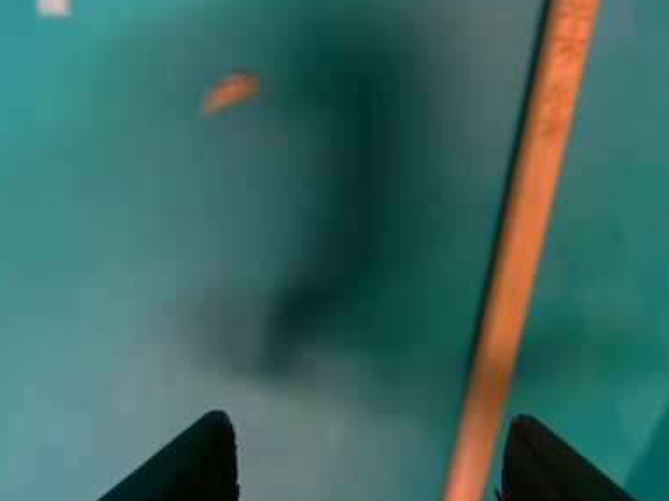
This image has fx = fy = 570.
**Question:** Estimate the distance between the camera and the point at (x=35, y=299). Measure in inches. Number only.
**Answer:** 4.4

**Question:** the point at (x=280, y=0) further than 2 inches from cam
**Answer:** Yes

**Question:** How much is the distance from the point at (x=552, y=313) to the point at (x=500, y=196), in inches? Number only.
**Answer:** 1.0

